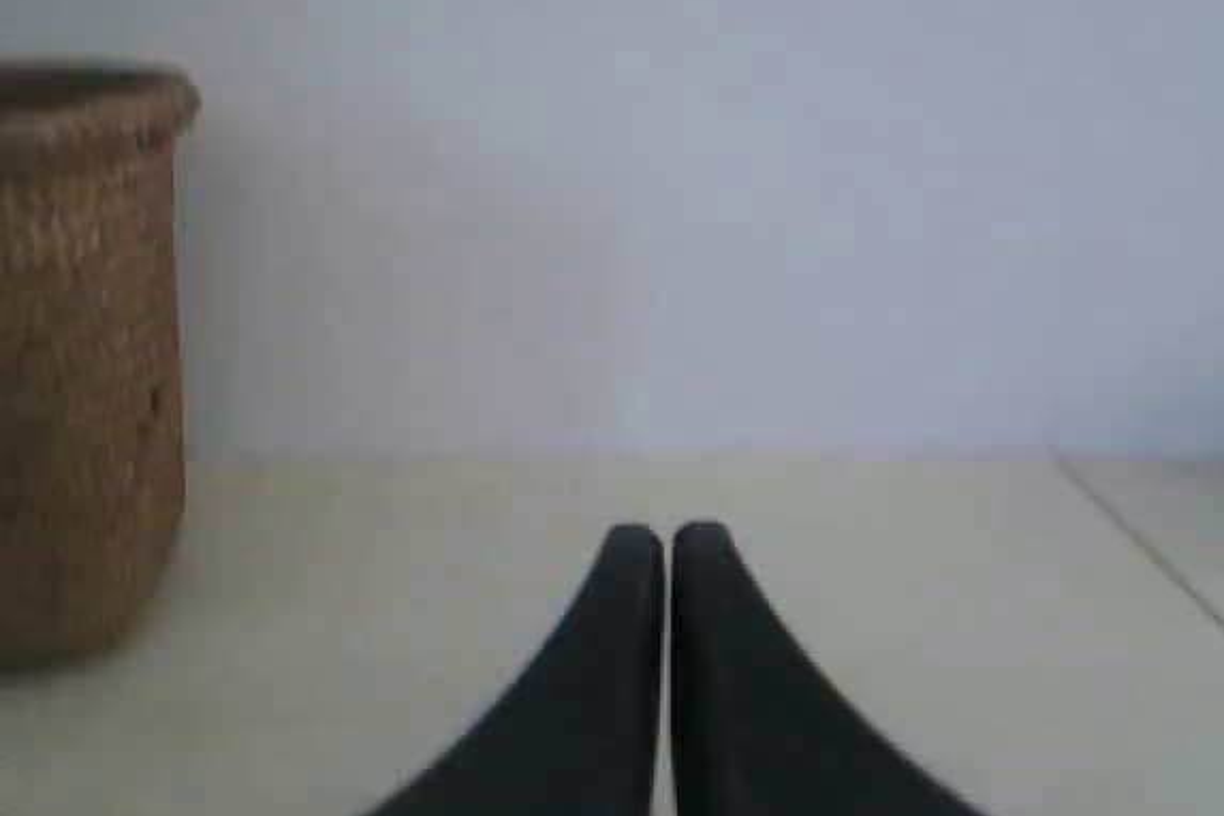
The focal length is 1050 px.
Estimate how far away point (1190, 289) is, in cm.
70.8
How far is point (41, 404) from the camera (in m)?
0.439
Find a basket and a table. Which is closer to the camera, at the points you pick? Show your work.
Basket: at (86, 362), depth ~ 45.1 cm
Table: at (1195, 594), depth ~ 57.3 cm
Compare the depths: 45.1 < 57.3
Closer to the camera: basket
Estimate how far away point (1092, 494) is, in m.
0.680
